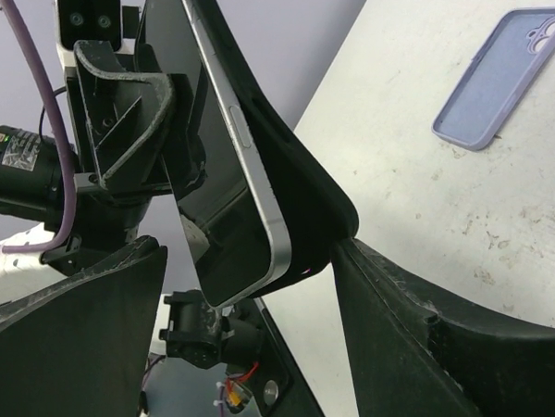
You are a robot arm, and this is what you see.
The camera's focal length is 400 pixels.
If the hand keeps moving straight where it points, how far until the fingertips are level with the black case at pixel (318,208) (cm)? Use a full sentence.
Only counting the approach direction, the black case at pixel (318,208) is forward of the fingertip plane by 0.7 cm.
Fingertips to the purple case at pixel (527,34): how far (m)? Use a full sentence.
Measured at the fingertips, my distance to the purple case at pixel (527,34) is 0.418 m.
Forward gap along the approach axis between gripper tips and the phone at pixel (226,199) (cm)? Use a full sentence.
Depth-wise, along the approach, the phone at pixel (226,199) lies in front of the fingers by 1.2 cm.
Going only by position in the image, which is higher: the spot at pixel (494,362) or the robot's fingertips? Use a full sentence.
The robot's fingertips are higher in the image.
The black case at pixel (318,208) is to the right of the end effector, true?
yep
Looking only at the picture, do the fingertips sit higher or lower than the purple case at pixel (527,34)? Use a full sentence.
The fingertips are lower in the picture.
